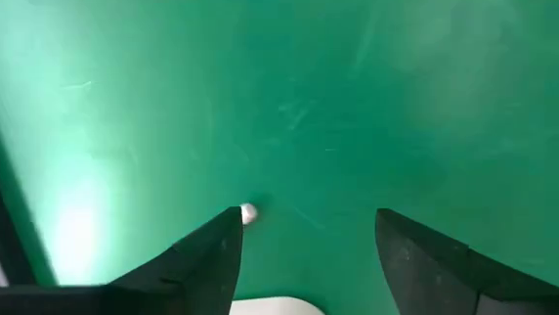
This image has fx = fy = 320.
Of the spot at 434,112 and the spot at 214,170, which is a longer way from the camera? -> spot at 214,170
Do you think the spot at 299,199 or the spot at 384,9 is closer to the camera? -> spot at 384,9
Say the depth of the spot at 82,6. In centimeters, please. Just the number. -> 15.1
Tell me how far into the scene the spot at 92,180 sits, measured from the camera. In centimeters, please. Just the number. -> 18.2
Looking at this photo, what's the depth of the spot at 488,69, in centimeters? Just the number. -> 12.3
I want to know how far the spot at 384,9 is from the spot at 488,69. In centimeters, please. Just the number. -> 4.7
